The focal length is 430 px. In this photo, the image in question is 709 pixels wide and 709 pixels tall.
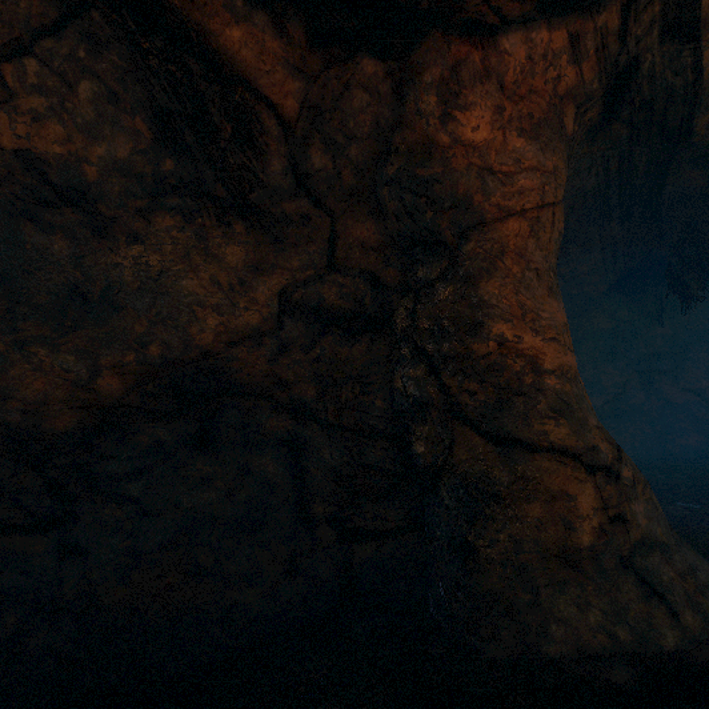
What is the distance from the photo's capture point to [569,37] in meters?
3.53

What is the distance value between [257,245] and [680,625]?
15.1 ft

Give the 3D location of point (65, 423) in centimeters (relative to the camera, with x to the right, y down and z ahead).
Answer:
(-236, 56, 360)

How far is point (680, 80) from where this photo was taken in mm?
3906

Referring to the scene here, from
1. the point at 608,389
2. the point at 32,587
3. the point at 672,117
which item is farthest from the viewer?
the point at 608,389

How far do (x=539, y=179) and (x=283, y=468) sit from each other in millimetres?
3775

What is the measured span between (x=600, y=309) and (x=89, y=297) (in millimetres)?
11857

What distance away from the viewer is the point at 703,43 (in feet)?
12.2

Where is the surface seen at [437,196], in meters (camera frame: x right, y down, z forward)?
(0.79, -1.49, 3.95)

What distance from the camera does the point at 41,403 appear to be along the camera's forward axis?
3.51 metres

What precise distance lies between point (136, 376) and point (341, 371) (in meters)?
1.92

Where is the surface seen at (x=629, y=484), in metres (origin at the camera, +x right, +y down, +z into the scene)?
(2.27, 1.06, 3.45)

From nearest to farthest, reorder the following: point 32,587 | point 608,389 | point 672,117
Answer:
1. point 32,587
2. point 672,117
3. point 608,389

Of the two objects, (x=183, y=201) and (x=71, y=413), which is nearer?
(x=71, y=413)

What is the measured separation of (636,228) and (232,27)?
7.78m

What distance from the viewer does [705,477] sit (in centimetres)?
834

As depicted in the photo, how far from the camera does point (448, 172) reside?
381cm

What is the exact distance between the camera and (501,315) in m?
3.54

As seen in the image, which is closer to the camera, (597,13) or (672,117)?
(597,13)

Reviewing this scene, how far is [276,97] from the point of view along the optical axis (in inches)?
142

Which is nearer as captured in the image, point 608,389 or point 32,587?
point 32,587

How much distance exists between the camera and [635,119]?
4283 millimetres

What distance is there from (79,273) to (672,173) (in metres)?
8.00
